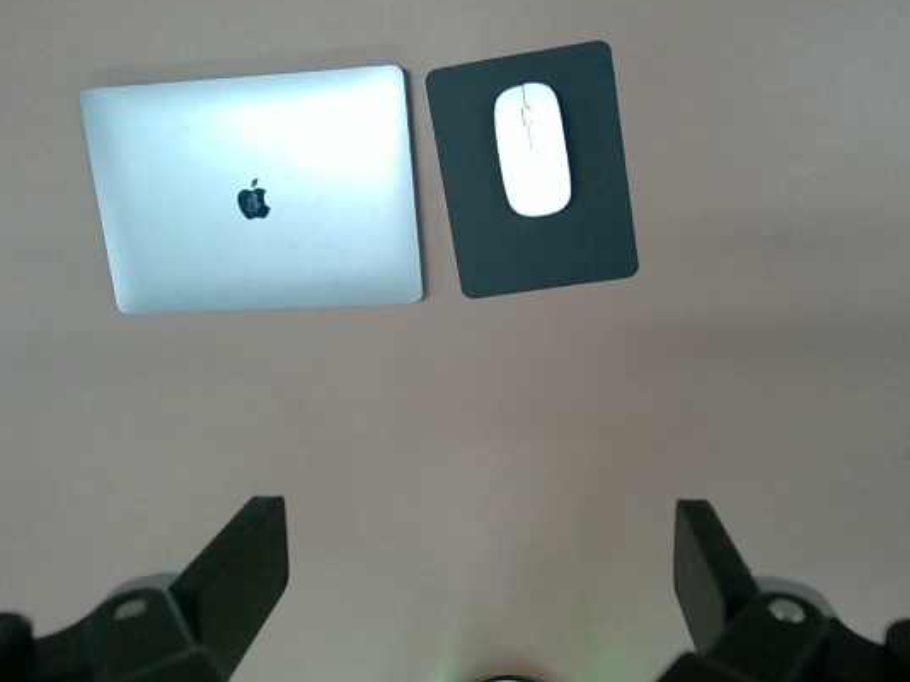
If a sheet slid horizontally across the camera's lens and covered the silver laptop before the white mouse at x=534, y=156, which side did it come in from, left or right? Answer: left
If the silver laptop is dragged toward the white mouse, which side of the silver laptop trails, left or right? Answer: left
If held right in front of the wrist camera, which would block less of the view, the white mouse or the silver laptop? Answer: the white mouse
